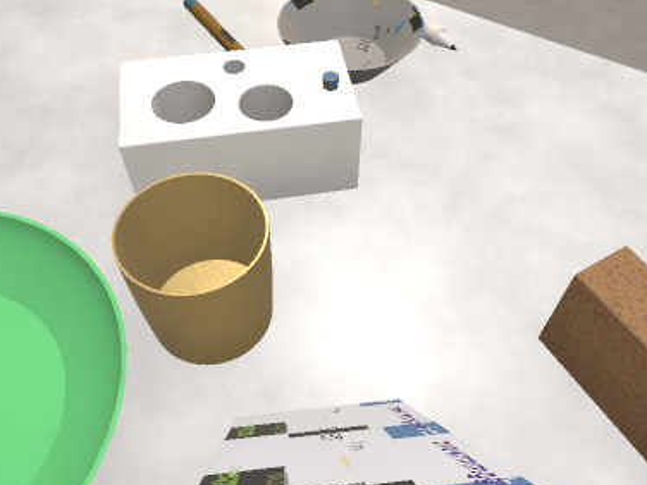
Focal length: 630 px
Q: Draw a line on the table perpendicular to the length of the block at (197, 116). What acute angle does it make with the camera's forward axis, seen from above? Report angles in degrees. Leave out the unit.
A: 10
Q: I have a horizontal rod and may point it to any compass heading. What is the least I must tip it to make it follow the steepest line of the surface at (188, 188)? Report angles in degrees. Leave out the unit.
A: 90
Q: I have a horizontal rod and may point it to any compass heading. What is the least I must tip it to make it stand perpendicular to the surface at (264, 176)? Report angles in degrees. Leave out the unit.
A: 0
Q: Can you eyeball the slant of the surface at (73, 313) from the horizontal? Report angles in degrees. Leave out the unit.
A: 31
